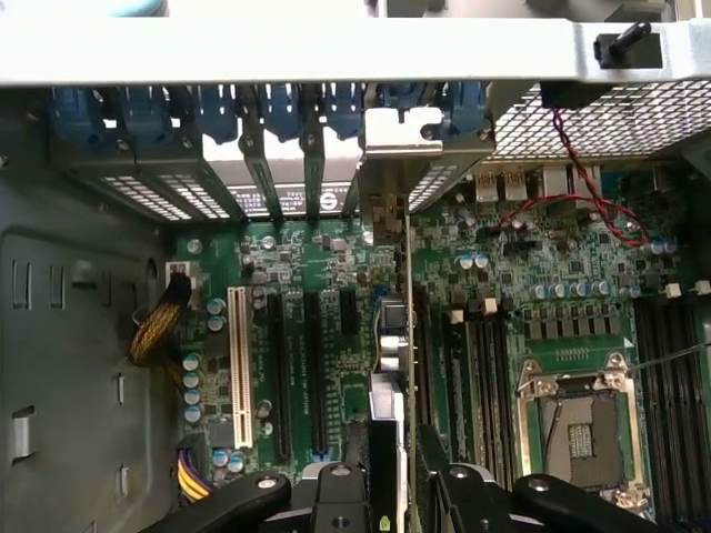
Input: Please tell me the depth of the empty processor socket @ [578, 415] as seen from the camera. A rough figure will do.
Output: 262mm
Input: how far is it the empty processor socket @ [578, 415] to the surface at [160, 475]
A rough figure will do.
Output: 238mm
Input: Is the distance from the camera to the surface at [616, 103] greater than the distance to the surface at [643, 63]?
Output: Yep
